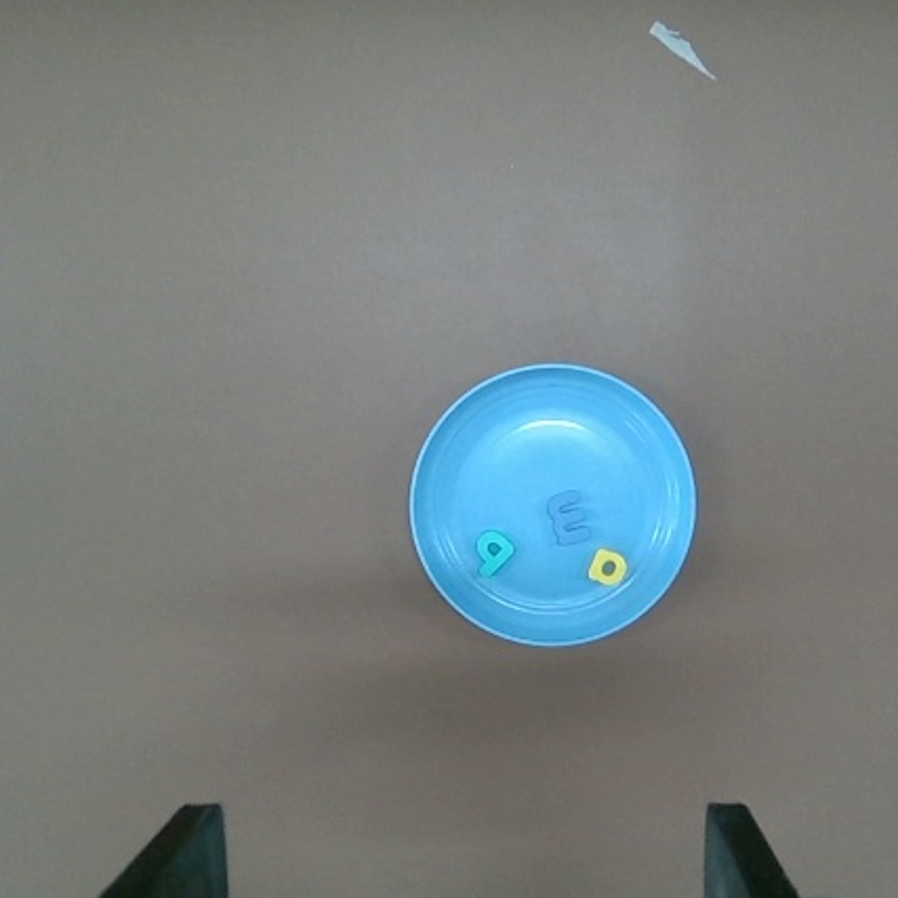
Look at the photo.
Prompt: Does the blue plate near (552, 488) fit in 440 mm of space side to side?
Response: yes

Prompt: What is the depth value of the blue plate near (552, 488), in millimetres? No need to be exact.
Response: 580 mm

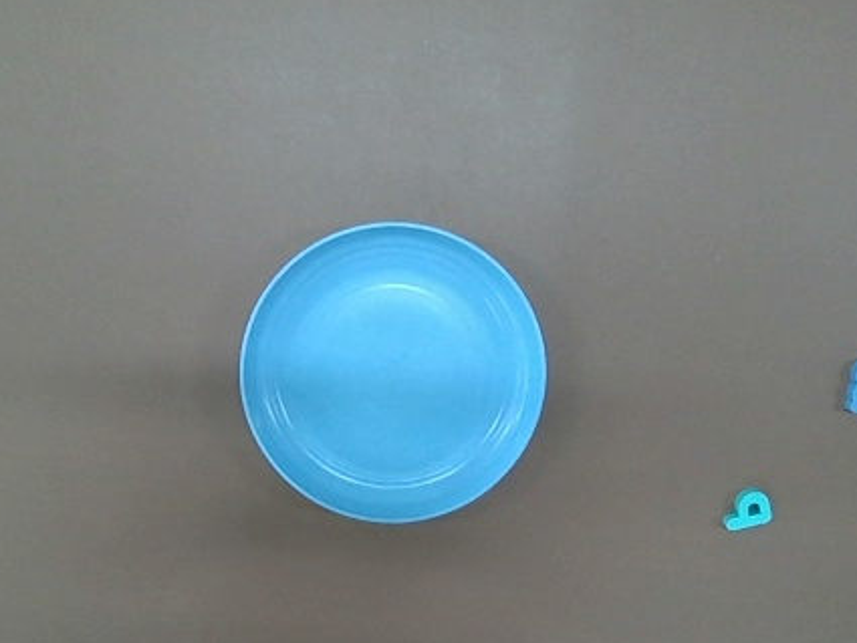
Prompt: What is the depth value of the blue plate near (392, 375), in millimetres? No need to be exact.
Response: 522 mm

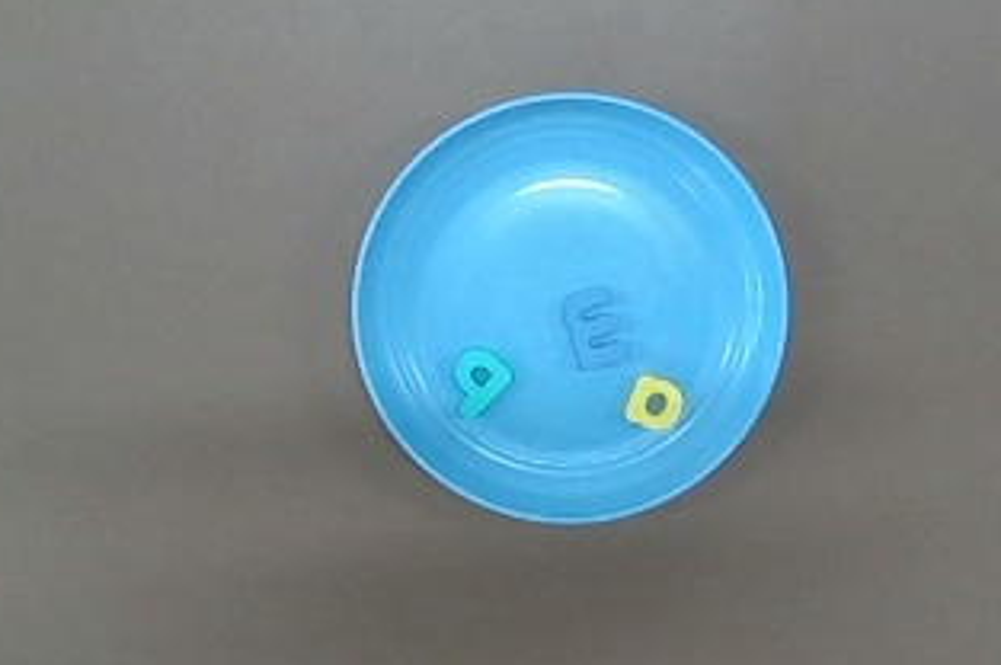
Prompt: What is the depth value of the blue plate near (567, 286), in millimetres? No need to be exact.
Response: 578 mm

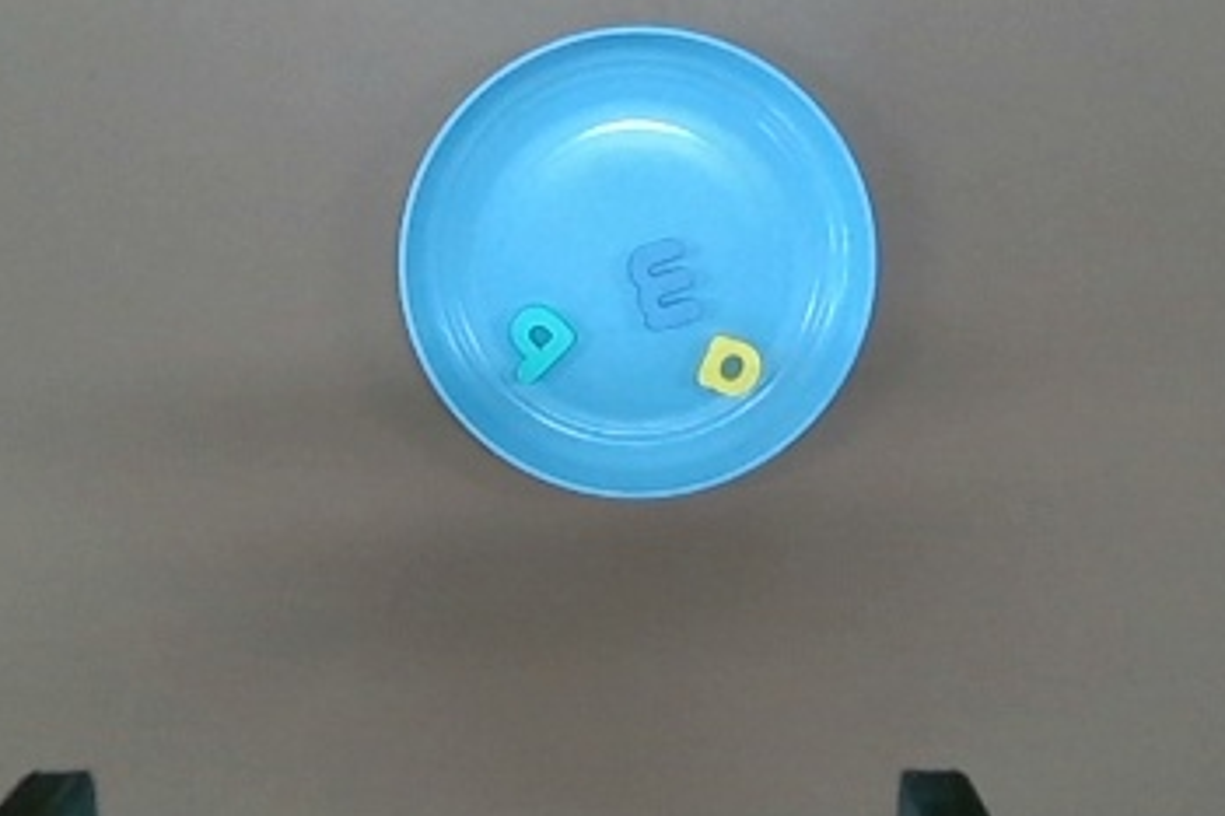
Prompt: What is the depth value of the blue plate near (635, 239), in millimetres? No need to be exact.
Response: 578 mm

